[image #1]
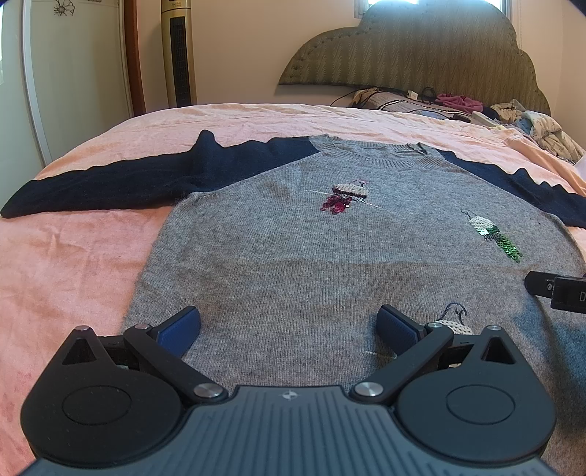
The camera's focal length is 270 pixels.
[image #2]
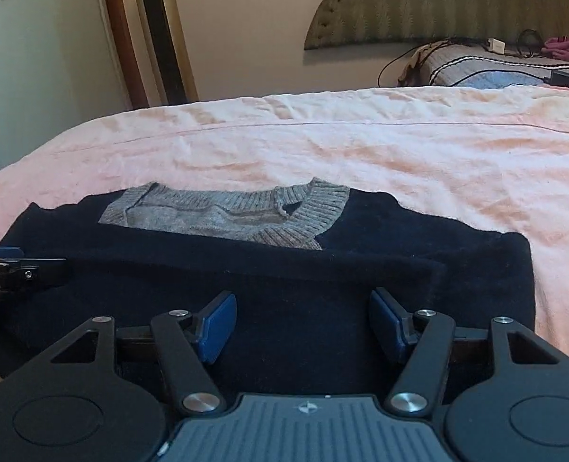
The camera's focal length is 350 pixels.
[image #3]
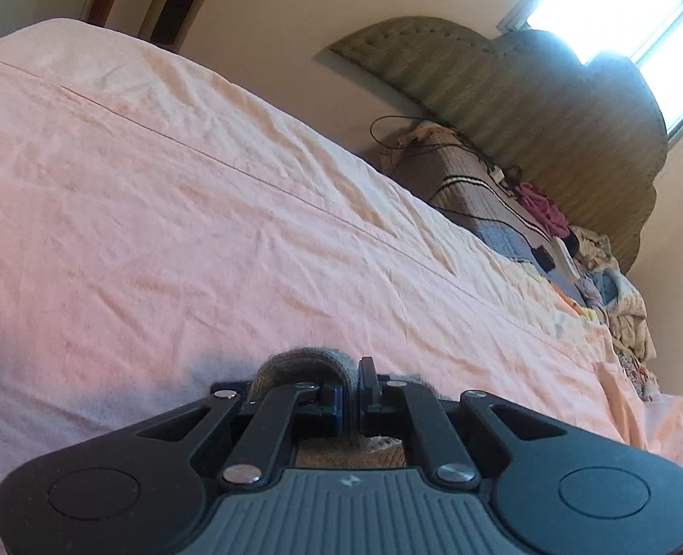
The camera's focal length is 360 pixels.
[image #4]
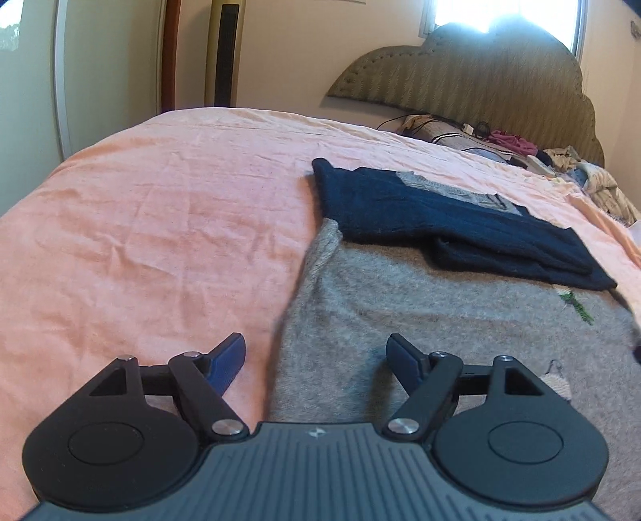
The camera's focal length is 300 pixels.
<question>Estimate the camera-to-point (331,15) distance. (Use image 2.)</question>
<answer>1.010 meters.</answer>
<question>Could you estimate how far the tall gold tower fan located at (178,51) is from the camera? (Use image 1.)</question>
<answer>0.866 meters.</answer>
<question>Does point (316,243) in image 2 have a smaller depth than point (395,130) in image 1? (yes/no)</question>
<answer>Yes.</answer>
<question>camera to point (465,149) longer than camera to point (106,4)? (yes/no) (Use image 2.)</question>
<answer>No.</answer>
